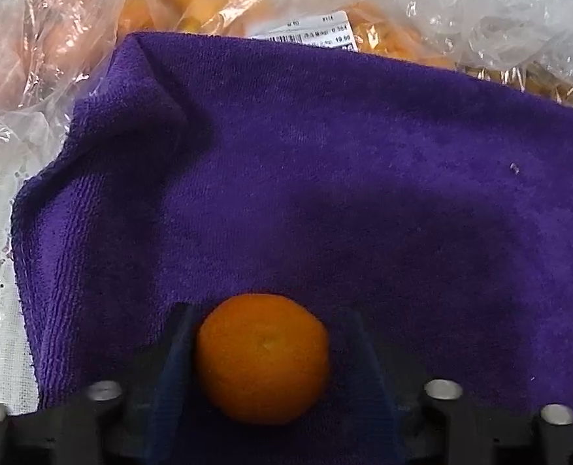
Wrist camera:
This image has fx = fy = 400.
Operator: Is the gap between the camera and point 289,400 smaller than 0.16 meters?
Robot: Yes.
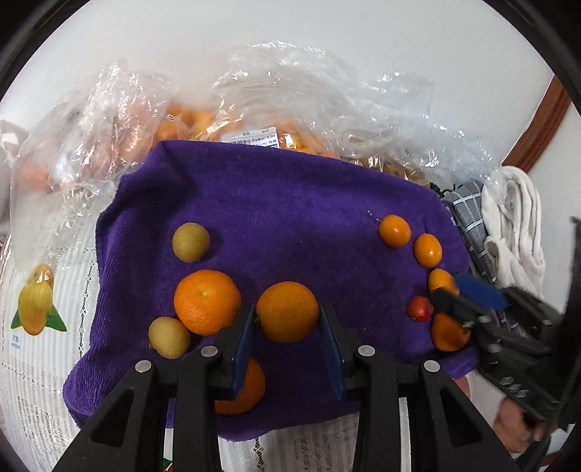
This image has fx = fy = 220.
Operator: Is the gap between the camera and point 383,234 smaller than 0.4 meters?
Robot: Yes.
